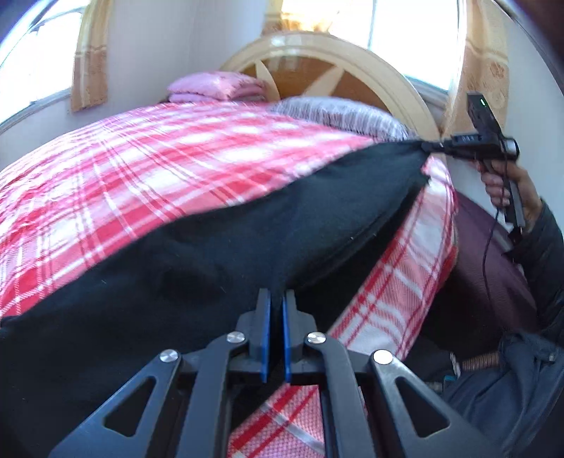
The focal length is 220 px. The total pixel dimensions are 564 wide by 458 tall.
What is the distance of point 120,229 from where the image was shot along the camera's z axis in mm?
191

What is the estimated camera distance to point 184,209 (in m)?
0.222

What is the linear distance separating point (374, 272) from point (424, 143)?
0.888 ft

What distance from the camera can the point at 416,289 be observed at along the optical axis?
17.9cm

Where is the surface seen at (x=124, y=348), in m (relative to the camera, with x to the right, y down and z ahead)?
(-0.102, 0.073, 0.105)

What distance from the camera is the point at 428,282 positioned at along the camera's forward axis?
0.186 metres

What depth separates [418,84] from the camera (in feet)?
2.334

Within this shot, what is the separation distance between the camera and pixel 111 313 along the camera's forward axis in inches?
4.55

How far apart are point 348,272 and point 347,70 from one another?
118.1cm

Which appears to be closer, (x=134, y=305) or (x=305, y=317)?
(x=305, y=317)

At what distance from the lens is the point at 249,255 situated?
16.7cm

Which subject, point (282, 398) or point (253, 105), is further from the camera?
point (253, 105)

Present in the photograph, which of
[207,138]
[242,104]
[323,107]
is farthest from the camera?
[242,104]

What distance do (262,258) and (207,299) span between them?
0.051m

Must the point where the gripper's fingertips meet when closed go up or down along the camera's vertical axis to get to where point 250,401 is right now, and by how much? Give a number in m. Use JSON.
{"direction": "down", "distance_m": 0.063}

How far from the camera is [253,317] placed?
9.4 cm

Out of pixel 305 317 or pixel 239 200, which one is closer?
pixel 305 317

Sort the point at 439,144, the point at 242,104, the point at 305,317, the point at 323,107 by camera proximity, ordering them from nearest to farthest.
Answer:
the point at 305,317, the point at 439,144, the point at 323,107, the point at 242,104

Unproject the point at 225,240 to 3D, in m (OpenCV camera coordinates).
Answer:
(-0.042, 0.000, 0.178)

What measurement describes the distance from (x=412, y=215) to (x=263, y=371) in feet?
0.867

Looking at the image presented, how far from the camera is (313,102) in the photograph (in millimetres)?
779

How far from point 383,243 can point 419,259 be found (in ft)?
0.164

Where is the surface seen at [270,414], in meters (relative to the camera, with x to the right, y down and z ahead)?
(-0.003, 0.111, 0.104)

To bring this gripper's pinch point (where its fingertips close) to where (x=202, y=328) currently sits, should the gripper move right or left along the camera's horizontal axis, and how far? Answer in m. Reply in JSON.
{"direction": "left", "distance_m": 0.048}

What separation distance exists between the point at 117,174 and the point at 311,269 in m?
0.351

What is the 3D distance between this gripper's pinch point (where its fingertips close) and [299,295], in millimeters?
22

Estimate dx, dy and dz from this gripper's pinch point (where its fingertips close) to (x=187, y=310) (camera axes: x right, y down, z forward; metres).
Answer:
(-0.060, 0.013, 0.003)
